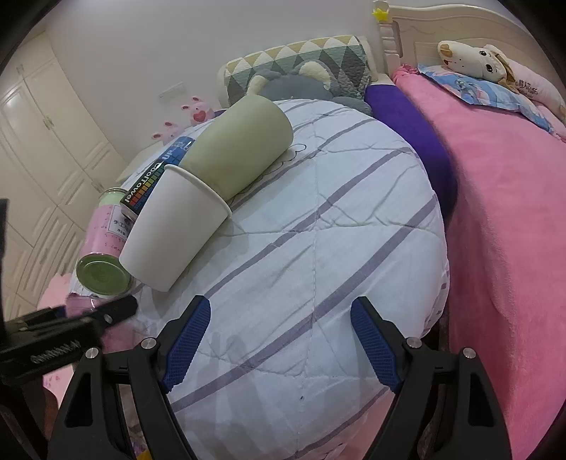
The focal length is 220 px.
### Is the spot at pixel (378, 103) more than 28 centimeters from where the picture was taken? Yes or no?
yes

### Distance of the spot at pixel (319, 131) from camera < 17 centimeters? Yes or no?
no

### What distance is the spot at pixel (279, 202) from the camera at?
The camera is 18.3 centimeters from the spot at pixel (279, 202).

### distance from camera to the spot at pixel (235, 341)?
Around 12.4 centimeters.

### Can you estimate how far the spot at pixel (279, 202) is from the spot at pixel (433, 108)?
Best guess: 68.4 centimeters.

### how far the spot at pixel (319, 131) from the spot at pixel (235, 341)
It's about 23.6 centimeters.

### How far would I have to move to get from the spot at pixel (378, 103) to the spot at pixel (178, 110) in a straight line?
They're about 126.0 centimeters apart.

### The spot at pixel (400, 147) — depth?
The spot at pixel (400, 147) sits about 18.4 centimeters away.

